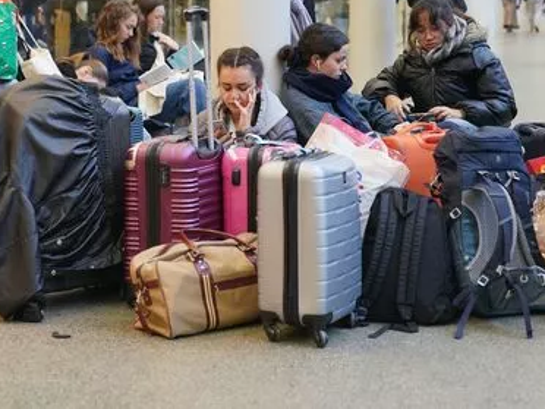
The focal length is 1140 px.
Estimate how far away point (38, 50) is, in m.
6.969
